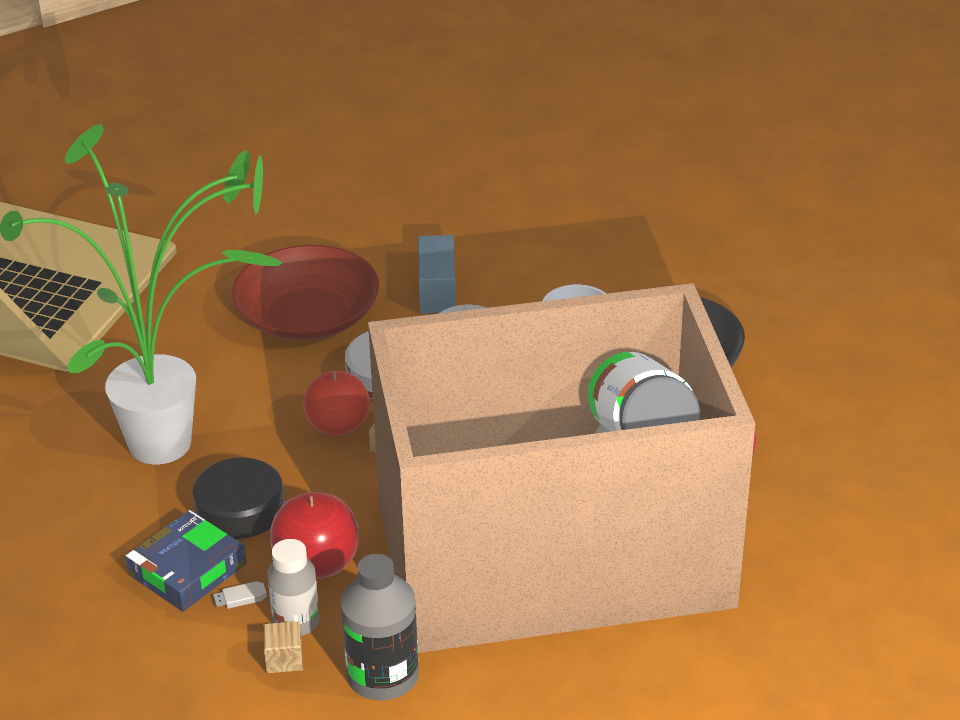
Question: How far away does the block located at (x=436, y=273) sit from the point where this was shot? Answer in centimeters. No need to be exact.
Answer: 212

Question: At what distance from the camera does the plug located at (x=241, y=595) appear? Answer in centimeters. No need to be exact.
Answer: 181

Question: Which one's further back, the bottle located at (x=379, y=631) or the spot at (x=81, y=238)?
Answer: spot at (x=81, y=238)

